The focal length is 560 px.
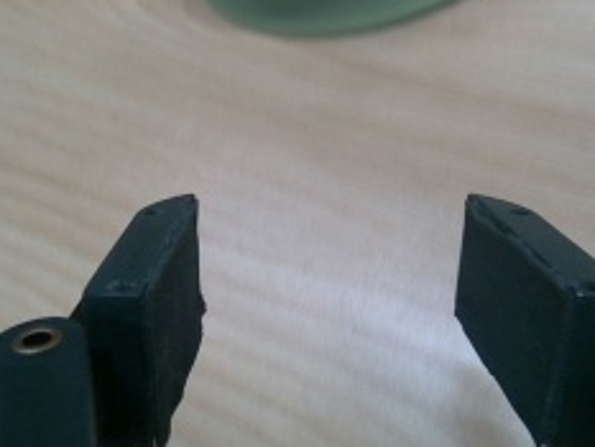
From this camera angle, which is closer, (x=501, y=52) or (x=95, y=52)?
(x=501, y=52)

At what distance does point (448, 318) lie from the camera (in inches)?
5.96

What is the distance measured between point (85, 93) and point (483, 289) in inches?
7.98

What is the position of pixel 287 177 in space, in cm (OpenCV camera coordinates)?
(-0.4, -1.6, 18.8)

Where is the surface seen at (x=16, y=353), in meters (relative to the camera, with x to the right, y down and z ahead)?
(-0.033, 0.015, 0.065)

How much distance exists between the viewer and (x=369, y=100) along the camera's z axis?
0.194 metres

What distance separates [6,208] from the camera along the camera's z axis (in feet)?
0.715

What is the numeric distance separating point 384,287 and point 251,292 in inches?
1.59

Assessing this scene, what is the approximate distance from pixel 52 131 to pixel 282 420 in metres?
0.160

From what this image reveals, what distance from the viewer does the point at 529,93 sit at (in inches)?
7.02

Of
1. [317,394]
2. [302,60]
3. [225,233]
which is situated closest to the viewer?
[317,394]

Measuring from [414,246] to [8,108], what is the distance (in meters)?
0.197

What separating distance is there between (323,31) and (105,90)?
0.318ft

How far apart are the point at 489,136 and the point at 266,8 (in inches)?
4.32

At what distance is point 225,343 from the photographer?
0.165m

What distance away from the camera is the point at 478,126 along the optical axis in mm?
177

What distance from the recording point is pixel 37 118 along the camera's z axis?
240mm

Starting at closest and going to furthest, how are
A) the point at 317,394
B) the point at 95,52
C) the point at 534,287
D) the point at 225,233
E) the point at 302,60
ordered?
the point at 534,287
the point at 317,394
the point at 225,233
the point at 302,60
the point at 95,52

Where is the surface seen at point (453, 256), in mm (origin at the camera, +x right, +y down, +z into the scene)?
(44, 9, 159)

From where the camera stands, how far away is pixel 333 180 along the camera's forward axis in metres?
0.182

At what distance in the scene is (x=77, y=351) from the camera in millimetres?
66

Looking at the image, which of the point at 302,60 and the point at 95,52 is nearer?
the point at 302,60

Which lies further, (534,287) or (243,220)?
(243,220)
